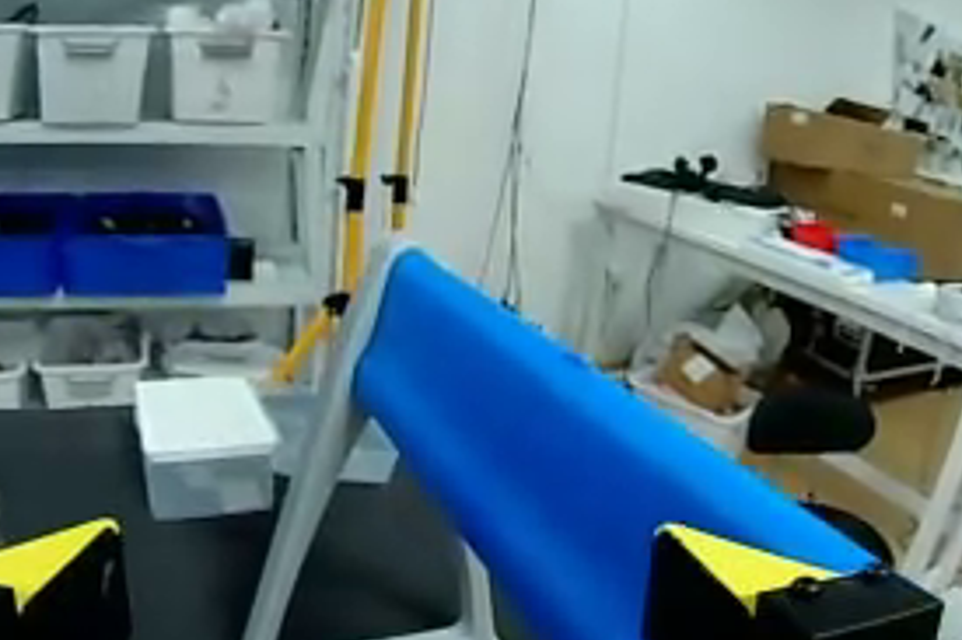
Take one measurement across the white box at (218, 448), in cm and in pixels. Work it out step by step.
Actual size ≈ 10.3 cm
Edge pixels: (143, 452), (276, 445)
Size in the image = √((276 - 143)² + (452 - 445)²) = 133 px
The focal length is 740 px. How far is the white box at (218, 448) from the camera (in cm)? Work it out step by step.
Distance from the camera = focal length · actual size / size in the image = 740 · 10.3 / 133 = 57.3 cm
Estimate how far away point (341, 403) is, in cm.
33.8
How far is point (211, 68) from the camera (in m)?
1.655
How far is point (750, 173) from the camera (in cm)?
309.4
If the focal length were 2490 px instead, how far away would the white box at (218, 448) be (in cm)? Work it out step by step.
Distance from the camera = focal length · actual size / size in the image = 2490 · 10.3 / 133 = 192.8 cm
